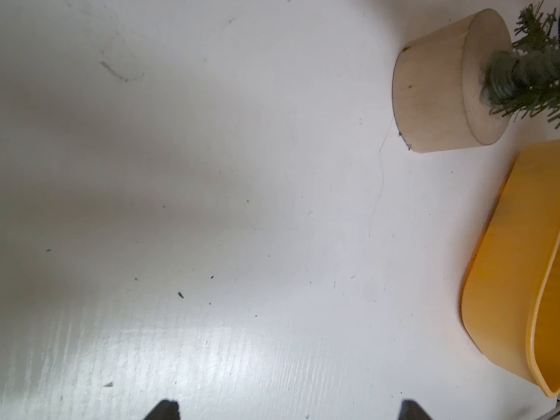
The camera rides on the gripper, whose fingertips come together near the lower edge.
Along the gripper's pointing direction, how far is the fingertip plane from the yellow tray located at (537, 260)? 6.4 inches
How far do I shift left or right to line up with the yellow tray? Right: 8.1 inches
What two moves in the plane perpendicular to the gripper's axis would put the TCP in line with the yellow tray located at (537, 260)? Right: 8.1 inches, down: 1.7 inches
